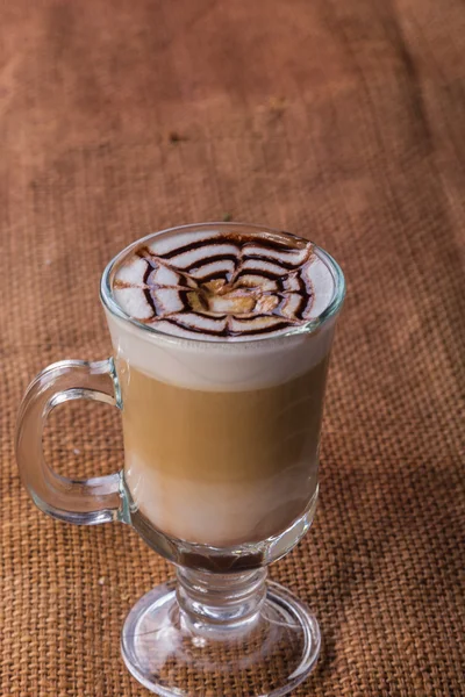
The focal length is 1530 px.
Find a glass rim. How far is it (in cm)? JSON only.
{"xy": [247, 340], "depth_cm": 44.9}
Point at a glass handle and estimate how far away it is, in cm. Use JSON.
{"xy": [30, 446], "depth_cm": 51.0}
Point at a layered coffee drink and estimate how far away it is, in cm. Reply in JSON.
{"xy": [222, 379], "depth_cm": 45.7}
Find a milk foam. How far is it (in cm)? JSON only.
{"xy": [224, 311], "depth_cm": 46.7}
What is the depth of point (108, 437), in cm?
63.5
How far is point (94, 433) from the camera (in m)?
0.64
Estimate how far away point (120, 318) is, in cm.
46.4
